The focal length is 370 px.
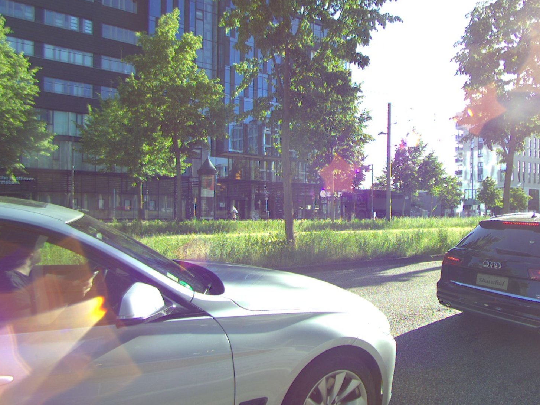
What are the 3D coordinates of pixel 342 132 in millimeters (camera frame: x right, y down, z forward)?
(4642, -4276, 23150)

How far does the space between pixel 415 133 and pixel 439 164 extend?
53.3 feet

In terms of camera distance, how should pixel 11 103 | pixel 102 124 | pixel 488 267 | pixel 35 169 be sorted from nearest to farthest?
1. pixel 488 267
2. pixel 11 103
3. pixel 102 124
4. pixel 35 169

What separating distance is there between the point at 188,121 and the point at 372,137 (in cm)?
1164

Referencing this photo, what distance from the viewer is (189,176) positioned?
45.3 meters

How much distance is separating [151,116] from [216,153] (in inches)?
1205

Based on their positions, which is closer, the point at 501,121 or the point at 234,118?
the point at 234,118

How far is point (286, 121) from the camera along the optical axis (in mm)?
9053

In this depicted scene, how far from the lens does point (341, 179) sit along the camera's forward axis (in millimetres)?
39282

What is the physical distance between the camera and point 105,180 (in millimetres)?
40923

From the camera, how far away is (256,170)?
5519 centimetres

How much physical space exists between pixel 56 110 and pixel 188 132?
27.1 meters

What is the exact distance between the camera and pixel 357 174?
1503 inches

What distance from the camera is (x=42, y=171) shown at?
125 ft

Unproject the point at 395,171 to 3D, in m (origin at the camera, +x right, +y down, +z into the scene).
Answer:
(15.02, -3.59, 43.27)

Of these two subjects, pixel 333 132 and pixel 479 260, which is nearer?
pixel 479 260

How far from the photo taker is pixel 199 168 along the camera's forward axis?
2941 cm

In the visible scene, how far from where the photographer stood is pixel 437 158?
93.5 ft

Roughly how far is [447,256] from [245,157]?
48802 millimetres

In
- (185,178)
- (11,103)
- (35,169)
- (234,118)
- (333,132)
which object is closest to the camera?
(234,118)

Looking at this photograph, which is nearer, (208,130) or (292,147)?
(208,130)

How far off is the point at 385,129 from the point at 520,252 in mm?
23941

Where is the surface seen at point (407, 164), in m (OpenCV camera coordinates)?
(16.47, -4.41, 43.21)
